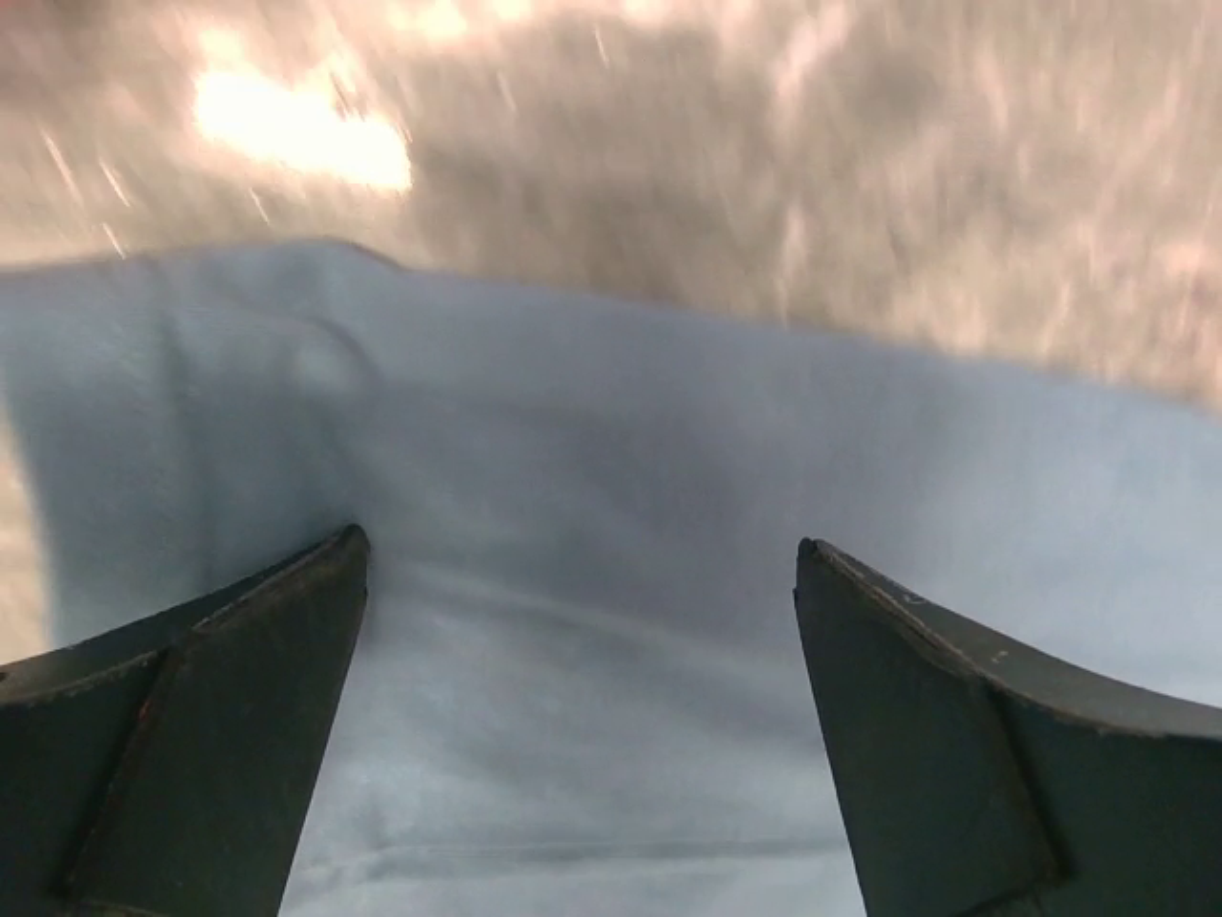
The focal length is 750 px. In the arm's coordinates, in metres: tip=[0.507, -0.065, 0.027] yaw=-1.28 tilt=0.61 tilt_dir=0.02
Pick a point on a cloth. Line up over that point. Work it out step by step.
Cloth: pixel (631, 574)
Going straight down, the gripper lands at: (571, 529)
Gap right in the picture ≈ 0.013 m
Gap up in the picture ≈ -0.011 m
Picture right, in the arm's axes = (cos(yaw), sin(yaw)) = (cos(-1.28), sin(-1.28)) = (0.287, -0.958)
Picture up, in the arm's axes = (-sin(yaw), cos(yaw)) = (0.958, 0.287)
Move = gap right × picture right + gap up × picture up = 0.013 × (0.287, -0.958) + (-0.011) × (0.958, 0.287) = (-0.007, -0.016) m
Goal = tip + move = (0.507, -0.065) + (-0.007, -0.016) = (0.500, -0.081) m
Distance to move = √((-0.007)² + (-0.016)²) = 0.017 m
Lined up already (within 0.02 m)? 0.017 < 0.02, so yes
